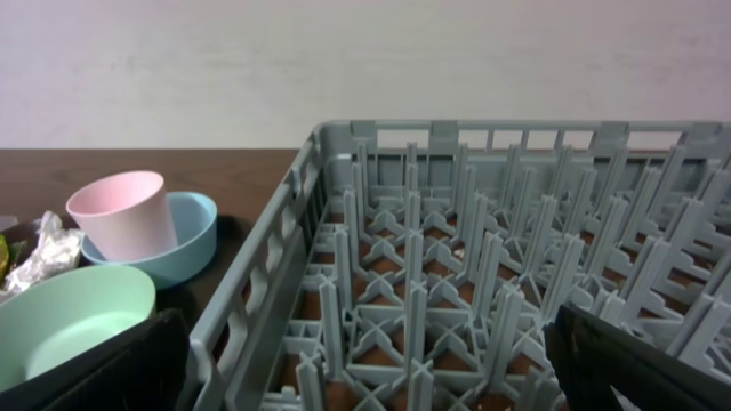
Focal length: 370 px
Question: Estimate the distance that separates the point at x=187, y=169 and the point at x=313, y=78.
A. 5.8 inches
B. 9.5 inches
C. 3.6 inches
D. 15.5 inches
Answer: B.

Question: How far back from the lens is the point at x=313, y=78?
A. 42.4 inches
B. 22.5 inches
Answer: B.

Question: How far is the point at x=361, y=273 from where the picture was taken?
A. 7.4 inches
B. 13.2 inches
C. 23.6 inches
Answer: B.

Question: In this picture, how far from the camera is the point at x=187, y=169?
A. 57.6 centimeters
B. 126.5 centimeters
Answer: A.

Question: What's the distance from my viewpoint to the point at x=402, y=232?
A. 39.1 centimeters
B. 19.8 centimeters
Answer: A.

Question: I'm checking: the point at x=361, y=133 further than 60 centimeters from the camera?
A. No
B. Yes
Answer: A.

